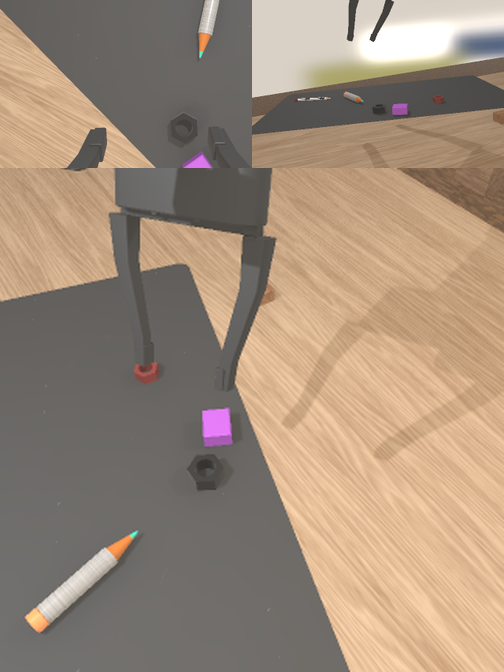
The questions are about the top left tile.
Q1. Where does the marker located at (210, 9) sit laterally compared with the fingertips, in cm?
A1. right 7.3

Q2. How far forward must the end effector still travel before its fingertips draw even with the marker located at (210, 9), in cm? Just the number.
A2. 19.7

